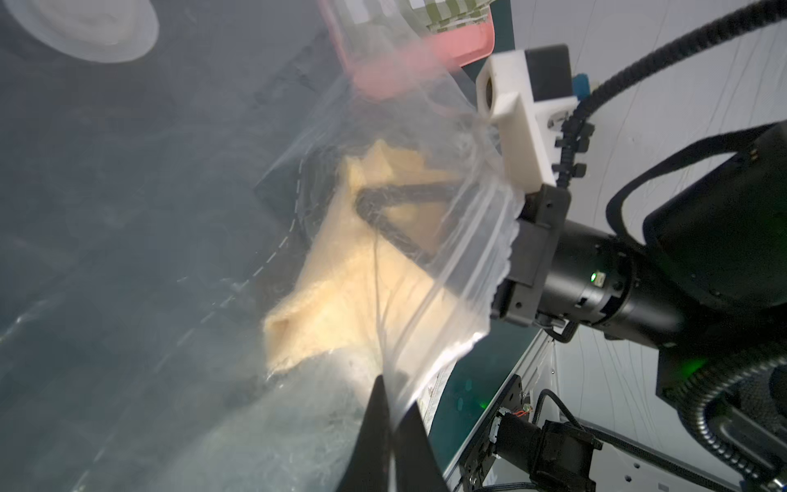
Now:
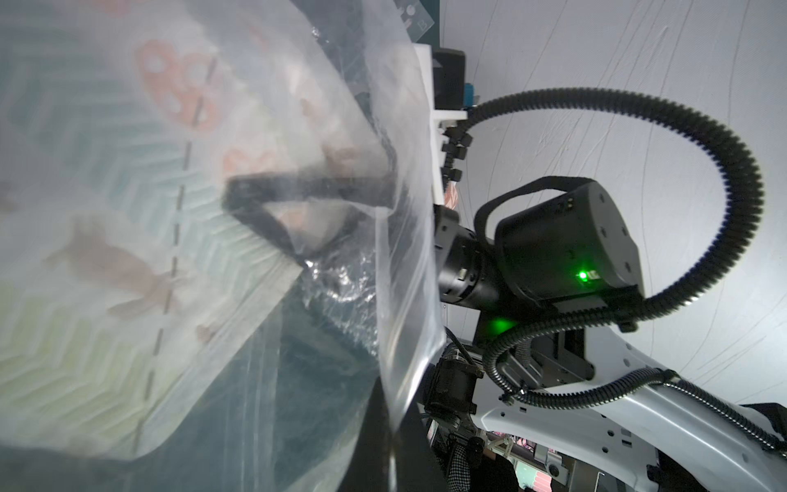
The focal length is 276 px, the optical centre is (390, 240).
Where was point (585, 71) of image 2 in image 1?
[689, 104]
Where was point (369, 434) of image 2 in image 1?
on the gripper
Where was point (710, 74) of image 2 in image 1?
out of view
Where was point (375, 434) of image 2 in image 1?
on the gripper
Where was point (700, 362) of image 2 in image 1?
out of view
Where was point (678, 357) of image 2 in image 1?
out of view
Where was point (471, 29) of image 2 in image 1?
hidden
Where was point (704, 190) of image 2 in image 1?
out of view
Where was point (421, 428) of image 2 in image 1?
on the gripper
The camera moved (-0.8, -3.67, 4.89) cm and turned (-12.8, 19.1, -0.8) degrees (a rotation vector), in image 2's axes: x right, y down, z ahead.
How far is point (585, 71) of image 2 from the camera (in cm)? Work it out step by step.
Match in image 1: (689, 104)
Lens distortion: small, but non-square pixels can throw off triangulation
Depth ≈ 44.1 cm
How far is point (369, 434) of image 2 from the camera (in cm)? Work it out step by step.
Match in image 1: it moves with the camera, so can't triangulate
Depth ≈ 6.9 cm
